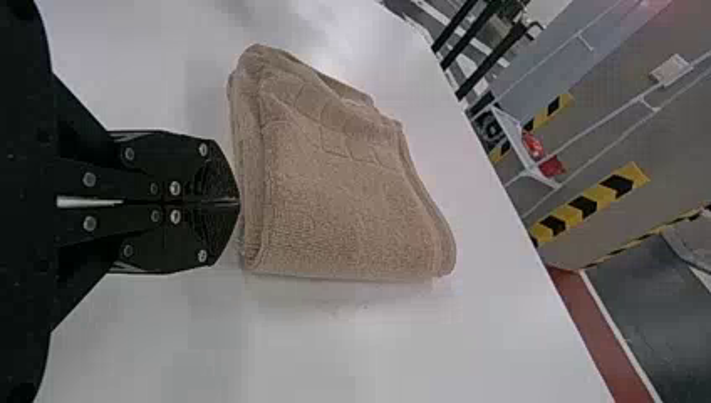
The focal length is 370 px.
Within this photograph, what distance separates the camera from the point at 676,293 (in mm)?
4015

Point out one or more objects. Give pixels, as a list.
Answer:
- towel (344, 185)

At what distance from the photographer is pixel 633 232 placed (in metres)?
2.23

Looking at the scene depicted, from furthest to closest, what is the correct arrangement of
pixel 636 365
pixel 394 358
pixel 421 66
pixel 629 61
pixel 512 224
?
pixel 636 365 → pixel 629 61 → pixel 421 66 → pixel 512 224 → pixel 394 358

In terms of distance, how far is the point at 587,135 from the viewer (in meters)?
2.01

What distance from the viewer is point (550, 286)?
46.5 cm

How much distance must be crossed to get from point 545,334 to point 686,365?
3665 mm

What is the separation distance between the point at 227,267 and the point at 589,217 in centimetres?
229.7

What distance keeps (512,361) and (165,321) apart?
0.976 feet

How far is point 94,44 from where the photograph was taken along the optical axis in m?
0.28

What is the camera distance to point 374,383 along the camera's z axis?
0.25 metres

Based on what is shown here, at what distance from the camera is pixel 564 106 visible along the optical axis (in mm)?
2170

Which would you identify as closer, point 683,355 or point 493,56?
point 493,56

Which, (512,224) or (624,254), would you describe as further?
(624,254)

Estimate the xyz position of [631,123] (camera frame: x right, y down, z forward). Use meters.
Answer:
(1.379, -0.390, 1.839)

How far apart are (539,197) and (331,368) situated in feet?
7.07

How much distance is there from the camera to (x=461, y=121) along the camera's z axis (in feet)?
2.13

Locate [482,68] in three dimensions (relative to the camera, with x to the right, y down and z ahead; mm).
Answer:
(720, -784, 2157)
